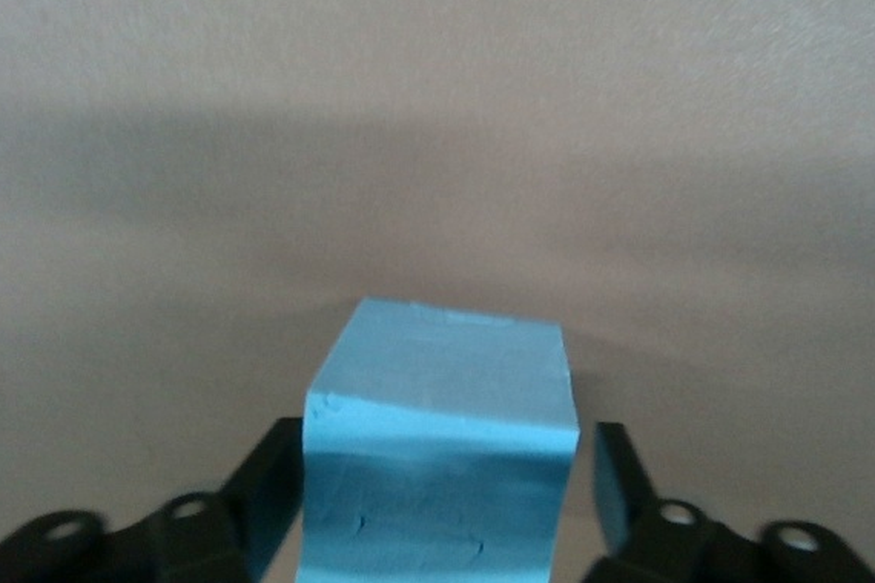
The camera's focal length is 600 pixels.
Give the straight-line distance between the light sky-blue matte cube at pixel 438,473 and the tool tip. 3.9 centimetres from the fingertips.
